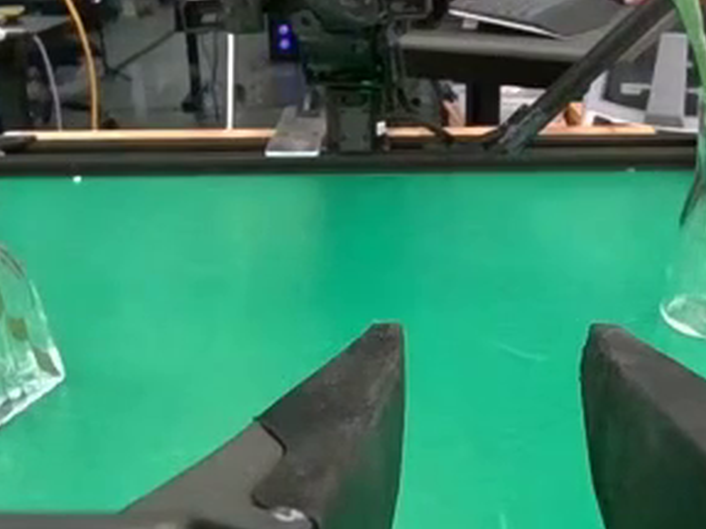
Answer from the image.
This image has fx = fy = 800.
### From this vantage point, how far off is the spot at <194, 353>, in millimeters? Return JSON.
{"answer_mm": 494}

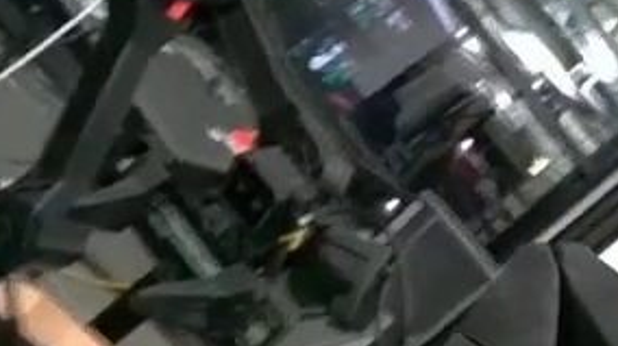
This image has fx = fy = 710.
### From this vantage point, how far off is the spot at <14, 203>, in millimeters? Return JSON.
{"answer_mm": 674}

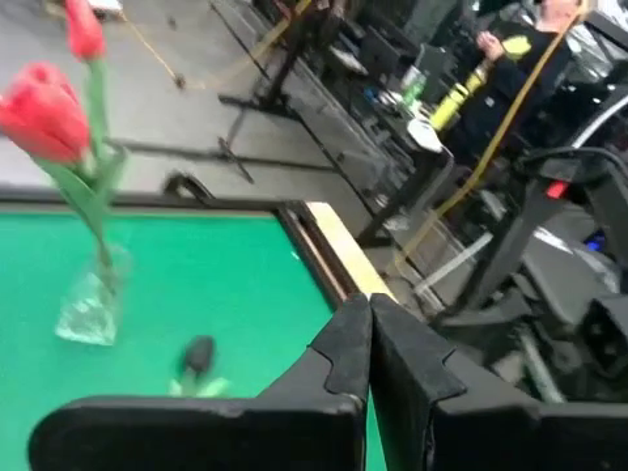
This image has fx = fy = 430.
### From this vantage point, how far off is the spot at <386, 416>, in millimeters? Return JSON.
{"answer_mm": 83}

